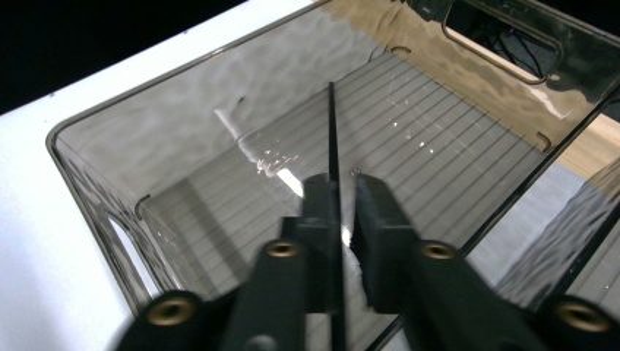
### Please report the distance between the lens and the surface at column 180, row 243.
19.5 cm.

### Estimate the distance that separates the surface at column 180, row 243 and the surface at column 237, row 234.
3.5 cm.

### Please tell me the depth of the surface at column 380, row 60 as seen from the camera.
27.3 cm.

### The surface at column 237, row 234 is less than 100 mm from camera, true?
No.

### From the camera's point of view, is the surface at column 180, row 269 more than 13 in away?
No.

